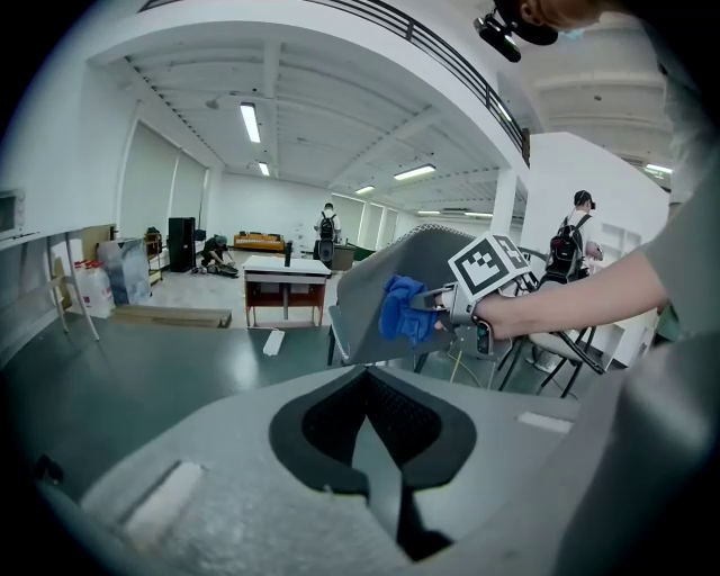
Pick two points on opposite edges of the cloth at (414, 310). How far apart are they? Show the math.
True size ≈ 10.8 cm
Edges: (383, 305), (438, 315)
Apparent size = sqrt((438 - 383)^2 + (315 - 305)^2) = 56 px
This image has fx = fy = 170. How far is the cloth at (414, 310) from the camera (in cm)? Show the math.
Depth = focal length * true size / apparent size = 170 * 10.8 / 56 = 32.8 cm
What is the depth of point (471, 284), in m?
0.201
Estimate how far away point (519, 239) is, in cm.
408.2
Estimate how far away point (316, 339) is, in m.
1.185
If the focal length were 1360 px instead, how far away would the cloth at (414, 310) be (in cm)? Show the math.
Depth = focal length * true size / apparent size = 1360 * 10.8 / 56 = 262.3 cm
